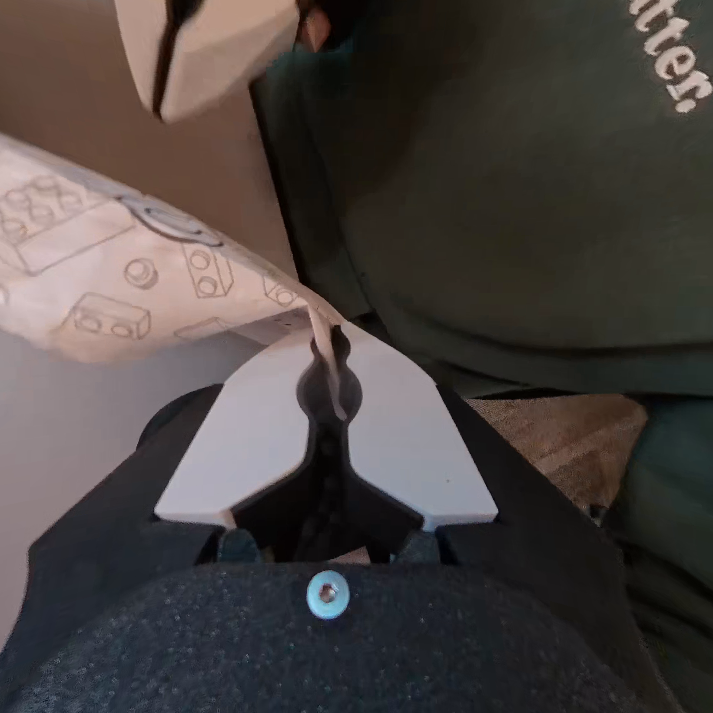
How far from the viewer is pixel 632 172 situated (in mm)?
161

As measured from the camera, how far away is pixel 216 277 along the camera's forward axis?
0.272 feet

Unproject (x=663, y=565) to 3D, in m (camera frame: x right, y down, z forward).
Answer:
(0.149, 0.102, 0.183)

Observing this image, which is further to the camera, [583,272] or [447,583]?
[583,272]

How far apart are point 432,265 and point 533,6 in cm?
12.6

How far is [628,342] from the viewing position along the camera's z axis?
0.183 m

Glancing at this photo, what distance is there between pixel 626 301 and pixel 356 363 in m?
0.152

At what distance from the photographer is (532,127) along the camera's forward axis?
0.588 ft

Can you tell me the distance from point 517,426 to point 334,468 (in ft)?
4.014

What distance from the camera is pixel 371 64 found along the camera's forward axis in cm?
22.0

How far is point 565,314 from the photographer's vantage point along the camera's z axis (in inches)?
7.68

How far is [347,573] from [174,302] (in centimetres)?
6.9

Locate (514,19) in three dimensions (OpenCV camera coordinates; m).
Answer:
(0.076, -0.164, 0.174)

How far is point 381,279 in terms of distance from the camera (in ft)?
0.812

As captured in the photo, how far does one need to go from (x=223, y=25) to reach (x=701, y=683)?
0.297 metres

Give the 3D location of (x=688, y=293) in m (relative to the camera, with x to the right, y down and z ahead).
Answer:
(0.144, -0.028, 0.163)

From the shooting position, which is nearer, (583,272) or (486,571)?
(486,571)

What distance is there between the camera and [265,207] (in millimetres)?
245

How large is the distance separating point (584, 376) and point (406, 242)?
0.444 feet

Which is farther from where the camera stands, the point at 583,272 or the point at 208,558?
the point at 583,272

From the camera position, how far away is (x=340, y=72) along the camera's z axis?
9.08 inches
